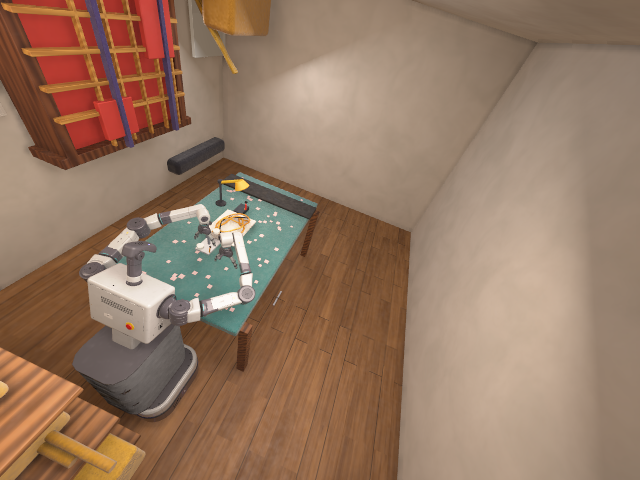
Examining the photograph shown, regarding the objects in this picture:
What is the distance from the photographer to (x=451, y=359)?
183.3 cm

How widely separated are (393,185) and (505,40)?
1.946 metres

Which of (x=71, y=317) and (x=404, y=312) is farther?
(x=404, y=312)

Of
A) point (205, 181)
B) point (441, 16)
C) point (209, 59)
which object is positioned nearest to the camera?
point (441, 16)

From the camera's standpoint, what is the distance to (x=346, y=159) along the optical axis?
3.872m

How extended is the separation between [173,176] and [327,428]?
11.689 ft

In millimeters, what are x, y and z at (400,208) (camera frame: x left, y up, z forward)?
(-1316, 515, 4091)

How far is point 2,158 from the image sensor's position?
183.1 cm

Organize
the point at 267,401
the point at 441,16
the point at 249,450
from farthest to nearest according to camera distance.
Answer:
the point at 441,16
the point at 267,401
the point at 249,450

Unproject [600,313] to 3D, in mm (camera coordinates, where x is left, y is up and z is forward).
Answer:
(-1141, -299, 1018)

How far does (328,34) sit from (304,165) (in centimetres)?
172.0

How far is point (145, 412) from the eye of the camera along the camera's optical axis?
1615mm

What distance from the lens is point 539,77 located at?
2227 millimetres

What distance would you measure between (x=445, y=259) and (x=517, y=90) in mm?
1862

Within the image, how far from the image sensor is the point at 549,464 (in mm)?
980

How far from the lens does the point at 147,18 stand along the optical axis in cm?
199.1

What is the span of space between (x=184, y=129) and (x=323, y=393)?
11.815ft

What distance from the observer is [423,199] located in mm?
3882

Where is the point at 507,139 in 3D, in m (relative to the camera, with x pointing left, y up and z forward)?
(-1.751, 0.939, 2.338)

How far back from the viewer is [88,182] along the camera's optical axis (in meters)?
2.472

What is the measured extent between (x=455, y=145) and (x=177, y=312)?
11.874 feet

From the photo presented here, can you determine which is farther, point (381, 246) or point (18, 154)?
point (381, 246)

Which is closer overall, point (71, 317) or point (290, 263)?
point (71, 317)
